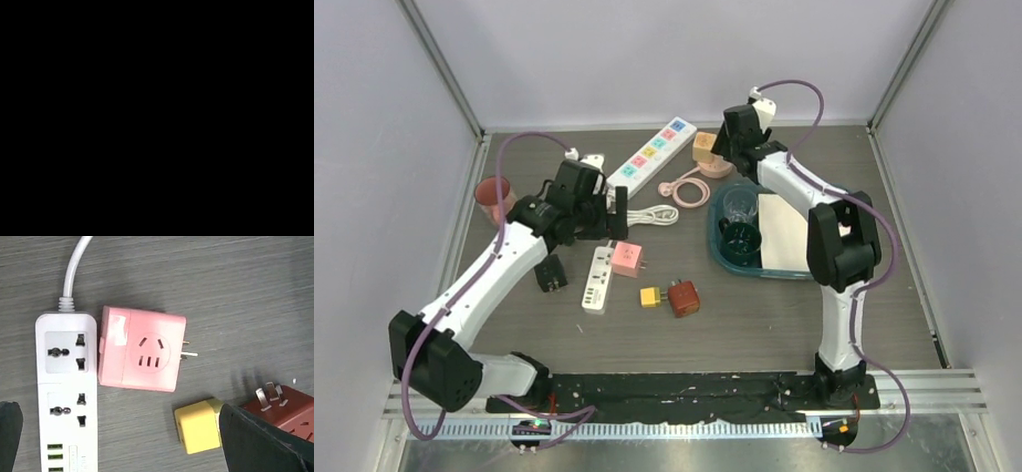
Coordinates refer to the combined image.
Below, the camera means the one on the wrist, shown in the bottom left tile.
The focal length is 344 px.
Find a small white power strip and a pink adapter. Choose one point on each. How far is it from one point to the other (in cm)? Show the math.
Small white power strip: pixel (67, 410), depth ≈ 28.7 cm
Pink adapter: pixel (140, 350), depth ≈ 25.6 cm
Difference across the image ≈ 7.7 cm
Depth difference = 28.7 - 25.6 = 3.1 cm
Straight-line distance = sqrt(difference across the image^2 + depth difference^2) = sqrt(7.7^2 + 3.1^2) = 8.3 cm
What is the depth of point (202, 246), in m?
0.306
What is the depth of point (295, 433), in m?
0.294
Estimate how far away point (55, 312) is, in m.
0.277
